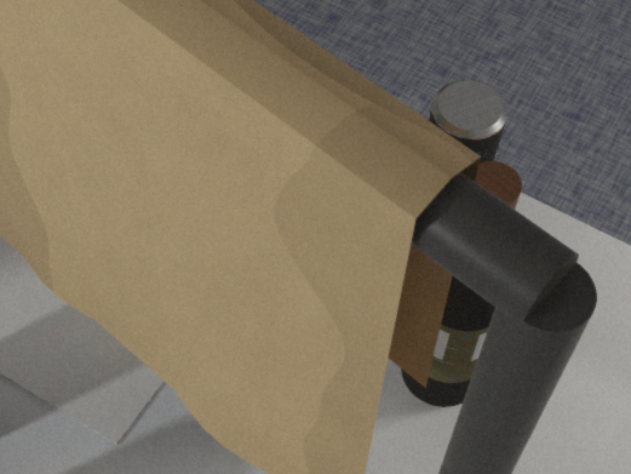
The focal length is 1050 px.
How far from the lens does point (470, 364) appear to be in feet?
2.277

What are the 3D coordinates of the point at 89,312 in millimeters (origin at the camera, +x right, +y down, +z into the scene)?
(-134, 45, 622)

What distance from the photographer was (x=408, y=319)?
1.398 feet

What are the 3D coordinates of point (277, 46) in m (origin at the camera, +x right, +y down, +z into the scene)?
(-0.012, -0.061, 0.334)

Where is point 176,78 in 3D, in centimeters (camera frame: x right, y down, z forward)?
(-4.7, -5.3, 35.3)

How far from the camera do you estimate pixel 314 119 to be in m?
0.320

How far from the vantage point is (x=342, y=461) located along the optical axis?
0.480 m

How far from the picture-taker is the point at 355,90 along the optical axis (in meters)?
0.326

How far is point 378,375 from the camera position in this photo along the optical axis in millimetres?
391

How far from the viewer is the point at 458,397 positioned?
0.737 metres

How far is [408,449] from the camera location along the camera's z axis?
731mm

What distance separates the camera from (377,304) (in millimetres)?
355

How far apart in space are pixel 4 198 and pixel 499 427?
34.9cm
